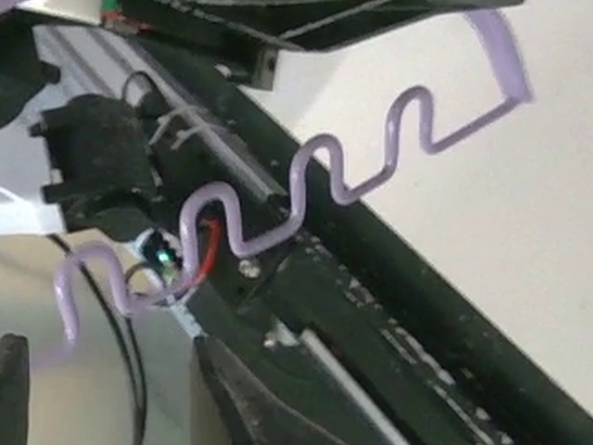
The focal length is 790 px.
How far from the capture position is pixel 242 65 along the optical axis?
0.999ft

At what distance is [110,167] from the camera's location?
1.651 ft

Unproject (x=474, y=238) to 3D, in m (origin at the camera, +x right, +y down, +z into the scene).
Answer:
(0.100, 0.010, 0.497)

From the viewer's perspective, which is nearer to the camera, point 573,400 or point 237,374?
point 237,374

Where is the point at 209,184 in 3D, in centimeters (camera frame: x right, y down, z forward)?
(-6.6, -2.9, 59.0)

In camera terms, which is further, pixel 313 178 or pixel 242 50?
pixel 313 178

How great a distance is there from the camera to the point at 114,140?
513 millimetres

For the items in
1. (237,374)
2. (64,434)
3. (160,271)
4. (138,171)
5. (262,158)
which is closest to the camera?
(237,374)

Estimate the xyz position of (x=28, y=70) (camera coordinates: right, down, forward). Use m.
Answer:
(-0.122, -0.070, 0.346)

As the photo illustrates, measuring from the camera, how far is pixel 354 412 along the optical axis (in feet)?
1.725

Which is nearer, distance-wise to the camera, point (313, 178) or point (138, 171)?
point (138, 171)

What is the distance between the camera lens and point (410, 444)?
1.649 ft

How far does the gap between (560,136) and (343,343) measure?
18.0cm

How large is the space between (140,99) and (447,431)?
0.358 metres

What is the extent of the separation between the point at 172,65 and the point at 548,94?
0.303 meters

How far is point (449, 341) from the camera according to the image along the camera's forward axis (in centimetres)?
50.4

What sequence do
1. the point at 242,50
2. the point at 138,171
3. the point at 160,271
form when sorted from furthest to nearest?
1. the point at 160,271
2. the point at 138,171
3. the point at 242,50

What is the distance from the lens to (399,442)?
0.506 metres

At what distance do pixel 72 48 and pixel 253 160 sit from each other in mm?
251

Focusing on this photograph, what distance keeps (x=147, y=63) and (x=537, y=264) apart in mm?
360

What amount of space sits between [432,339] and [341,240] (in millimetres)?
90

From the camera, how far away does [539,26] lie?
19.09 inches

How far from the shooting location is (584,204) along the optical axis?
463mm
